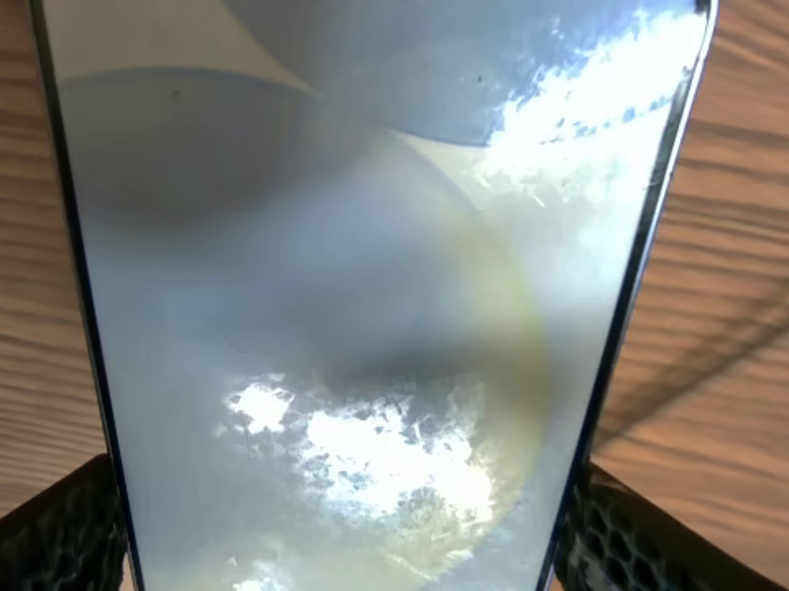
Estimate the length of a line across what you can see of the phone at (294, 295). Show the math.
Real size ≈ 7.7 cm
Edges: (81, 295), (633, 295)
Size in the image = 633 - 81 = 552 px
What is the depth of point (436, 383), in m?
0.08
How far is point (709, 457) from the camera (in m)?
0.22
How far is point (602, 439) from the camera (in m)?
0.20
